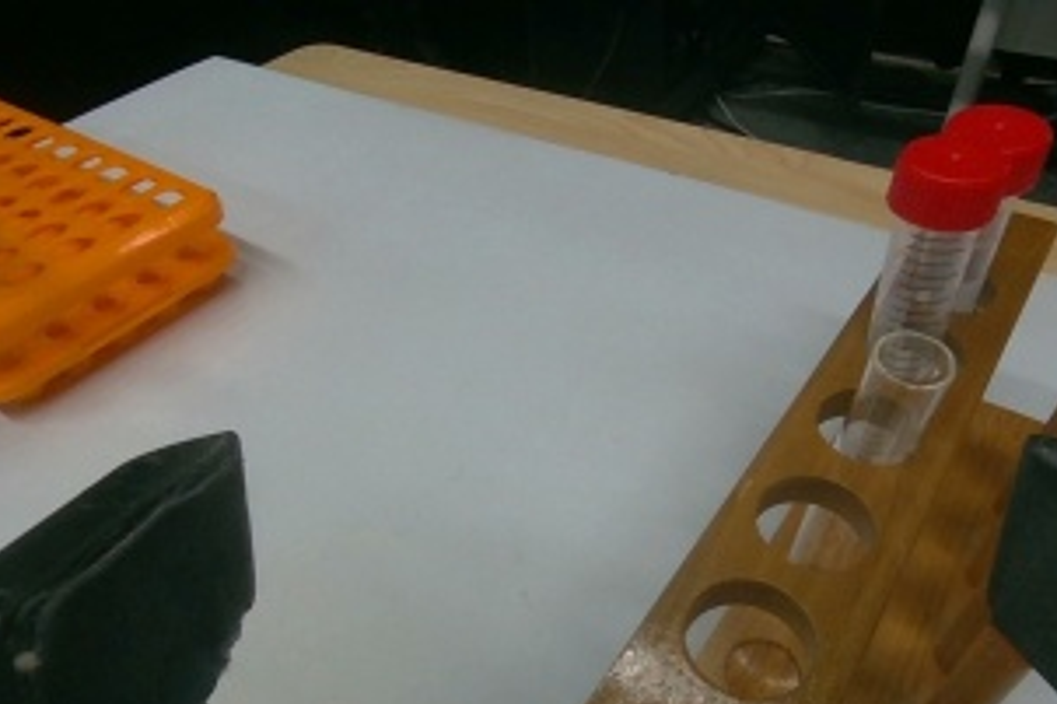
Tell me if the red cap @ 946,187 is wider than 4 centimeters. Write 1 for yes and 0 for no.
0
